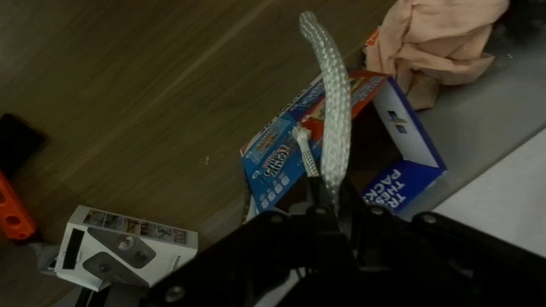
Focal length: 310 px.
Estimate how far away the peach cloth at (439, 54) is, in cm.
53.4
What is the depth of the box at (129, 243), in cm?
57.8
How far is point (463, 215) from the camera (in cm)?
43.2
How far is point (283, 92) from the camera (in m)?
0.586
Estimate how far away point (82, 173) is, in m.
0.567
